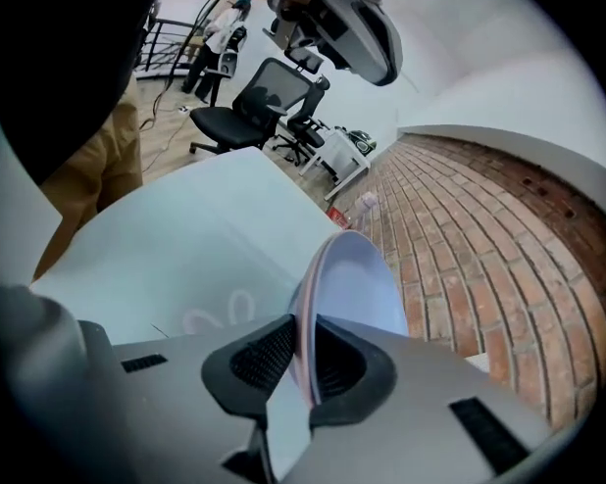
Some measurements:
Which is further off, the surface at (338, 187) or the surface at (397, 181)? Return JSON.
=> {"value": "surface at (338, 187)"}
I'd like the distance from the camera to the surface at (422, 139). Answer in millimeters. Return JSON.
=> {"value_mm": 1084}
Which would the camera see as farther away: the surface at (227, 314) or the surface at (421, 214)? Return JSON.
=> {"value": "surface at (421, 214)"}
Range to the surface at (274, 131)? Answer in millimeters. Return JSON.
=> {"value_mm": 973}
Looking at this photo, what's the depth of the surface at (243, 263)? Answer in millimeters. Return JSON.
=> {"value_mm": 220}
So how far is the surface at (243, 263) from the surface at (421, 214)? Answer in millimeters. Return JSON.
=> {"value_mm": 703}
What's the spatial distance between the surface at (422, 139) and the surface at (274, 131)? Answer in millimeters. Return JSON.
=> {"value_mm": 1440}
